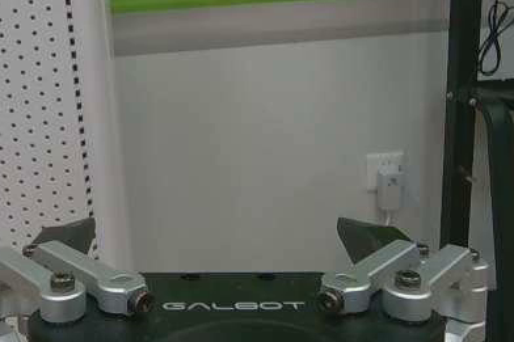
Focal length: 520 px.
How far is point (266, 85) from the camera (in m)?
1.077
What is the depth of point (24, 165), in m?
0.564
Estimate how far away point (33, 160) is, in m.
0.564
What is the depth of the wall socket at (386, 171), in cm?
112.4
